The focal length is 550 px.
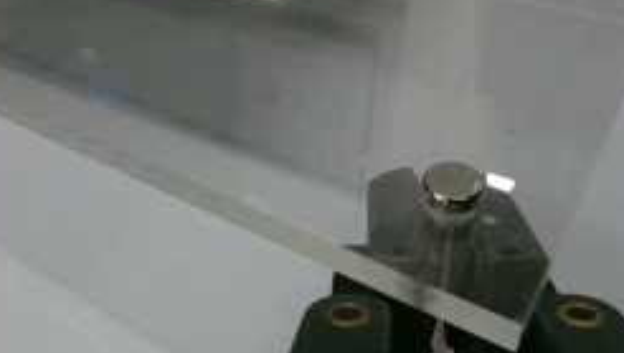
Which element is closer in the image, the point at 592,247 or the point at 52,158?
the point at 592,247

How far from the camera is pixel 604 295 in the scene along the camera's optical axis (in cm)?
11.8

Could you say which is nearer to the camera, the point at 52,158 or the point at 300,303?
the point at 300,303

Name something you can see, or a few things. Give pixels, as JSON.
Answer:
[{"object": "stud", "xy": [450, 189]}]

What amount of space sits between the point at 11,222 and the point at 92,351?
56mm

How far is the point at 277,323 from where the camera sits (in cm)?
13.4

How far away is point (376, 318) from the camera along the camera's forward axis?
6.9 centimetres

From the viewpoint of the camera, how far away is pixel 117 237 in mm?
161

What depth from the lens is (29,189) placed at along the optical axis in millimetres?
181

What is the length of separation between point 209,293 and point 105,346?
0.028 m

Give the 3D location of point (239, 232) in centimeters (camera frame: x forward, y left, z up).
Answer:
(14.9, 1.8, -1.5)

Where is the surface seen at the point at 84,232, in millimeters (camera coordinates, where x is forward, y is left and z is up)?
(165, 63, -16)

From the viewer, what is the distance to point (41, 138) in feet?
0.635

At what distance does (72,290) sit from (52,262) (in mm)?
13

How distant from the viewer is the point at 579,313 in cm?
6.8

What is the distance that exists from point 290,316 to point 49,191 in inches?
3.57

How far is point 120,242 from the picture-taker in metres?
0.160
